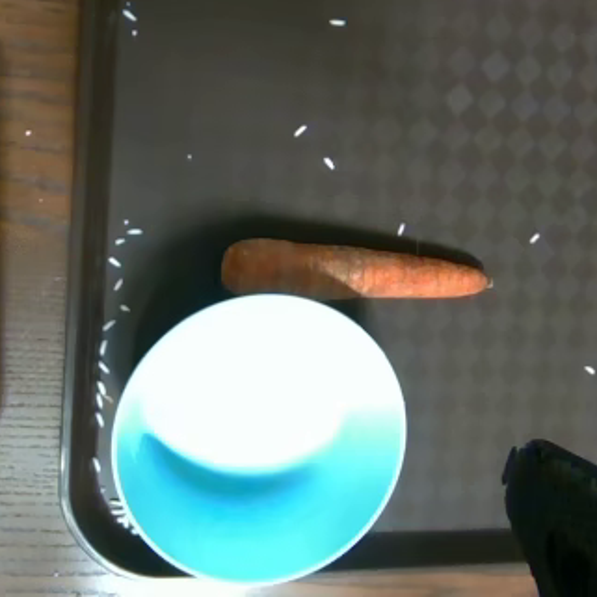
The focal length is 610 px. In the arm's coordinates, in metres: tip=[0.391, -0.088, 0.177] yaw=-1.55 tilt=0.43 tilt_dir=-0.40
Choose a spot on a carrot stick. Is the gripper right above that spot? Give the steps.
Carrot stick: at (270, 265)
Going straight down, the gripper lands at: (141, 312)
Error right in the picture ≈ 0.057 m
Error up in the picture ≈ 0.021 m
Picture right, in the arm's axes = (cos(yaw), sin(yaw)) = (cos(-1.55), sin(-1.55)) = (0.021, -1.000)
Picture up, in the arm's axes = (-sin(yaw), cos(yaw)) = (1.000, 0.021)
Move = error right · picture right + error up · picture up = 0.057 · (0.021, -1.000) + 0.021 · (1.000, 0.021) = (0.022, -0.057) m
Goal = tip + move = (0.391, -0.088) + (0.022, -0.057) = (0.413, -0.145) m
Distance to move = √(0.022² + (-0.057)²) = 0.061 m
Lined up (within 0.02 m)? 0.061 ≥ 0.02, so no
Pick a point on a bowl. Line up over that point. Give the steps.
Bowl: at (261, 426)
Going straight down, the gripper lands at: (141, 312)
Error right in the picture ≈ 0.056 m
Error up in the picture ≈ -0.055 m
Picture right, in the arm's axes = (cos(yaw), sin(yaw)) = (cos(-1.55), sin(-1.55)) = (0.021, -1.000)
Picture up, in the arm's axes = (-sin(yaw), cos(yaw)) = (1.000, 0.021)
Move = error right · picture right + error up · picture up = 0.056 · (0.021, -1.000) + (-0.055) · (1.000, 0.021) = (-0.054, -0.057) m
Goal = tip + move = (0.391, -0.088) + (-0.054, -0.057) = (0.337, -0.145) m
Distance to move = √((-0.054)² + (-0.057)²) = 0.079 m
Lined up to begin with (within 0.02 m)? 0.079 ≥ 0.02, so no
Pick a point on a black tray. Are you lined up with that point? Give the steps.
Black tray: at (467, 64)
Going straight down, the gripper lands at: (141, 312)
Error right in the picture ≈ 0.154 m
Error up in the picture ≈ 0.117 m
Picture right, in the arm's axes = (cos(yaw), sin(yaw)) = (cos(-1.55), sin(-1.55)) = (0.021, -1.000)
Picture up, in the arm's axes = (-sin(yaw), cos(yaw)) = (1.000, 0.021)
Move = error right · picture right + error up · picture up = 0.154 · (0.021, -1.000) + 0.117 · (1.000, 0.021) = (0.120, -0.152) m
Goal = tip + move = (0.391, -0.088) + (0.120, -0.152) = (0.511, -0.240) m
Distance to move = √(0.120² + (-0.152)²) = 0.194 m
Lined up (within 0.02 m)? 0.194 ≥ 0.02, so no
